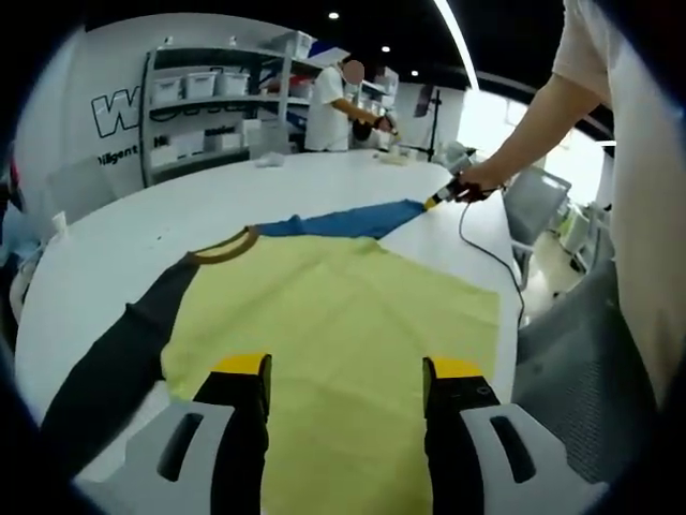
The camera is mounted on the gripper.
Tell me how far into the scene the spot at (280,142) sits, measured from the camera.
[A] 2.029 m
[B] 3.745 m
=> [A] 2.029 m
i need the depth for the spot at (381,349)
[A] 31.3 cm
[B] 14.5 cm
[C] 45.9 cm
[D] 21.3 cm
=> [D] 21.3 cm
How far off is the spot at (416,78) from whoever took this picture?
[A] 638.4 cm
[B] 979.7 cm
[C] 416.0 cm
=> [C] 416.0 cm
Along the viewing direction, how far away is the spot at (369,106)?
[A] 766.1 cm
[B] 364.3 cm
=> [B] 364.3 cm
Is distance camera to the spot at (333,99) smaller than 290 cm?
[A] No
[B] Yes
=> [B] Yes
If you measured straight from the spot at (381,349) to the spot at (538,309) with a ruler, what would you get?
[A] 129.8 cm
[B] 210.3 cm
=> [B] 210.3 cm
